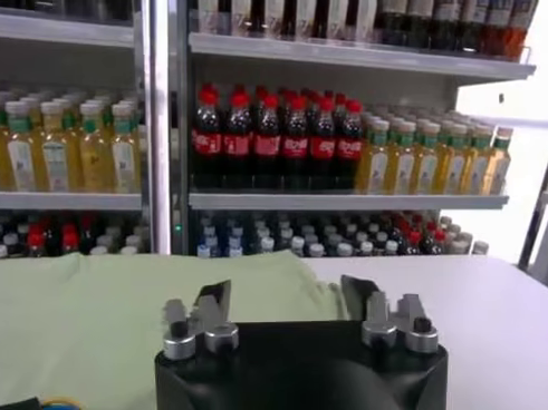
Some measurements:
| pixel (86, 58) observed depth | 1.081 metres |
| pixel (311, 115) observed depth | 0.916 metres |
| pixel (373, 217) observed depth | 1.201 metres |
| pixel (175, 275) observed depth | 0.396 metres |
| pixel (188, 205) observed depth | 0.872 metres |
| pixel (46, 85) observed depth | 1.086 metres |
